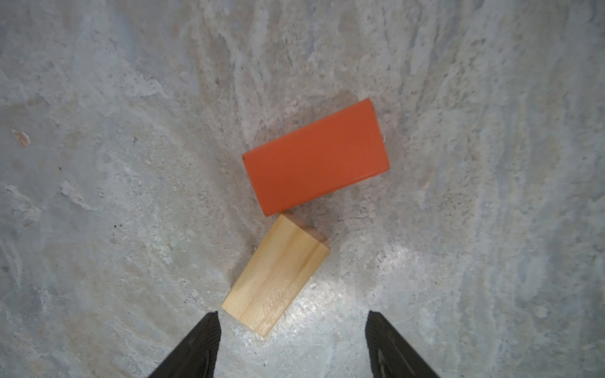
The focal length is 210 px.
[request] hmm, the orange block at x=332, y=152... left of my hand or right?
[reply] Right.
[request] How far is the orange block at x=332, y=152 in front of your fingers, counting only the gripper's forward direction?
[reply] 0.029 m.
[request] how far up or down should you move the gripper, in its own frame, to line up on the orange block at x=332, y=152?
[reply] Up 0.064 m.
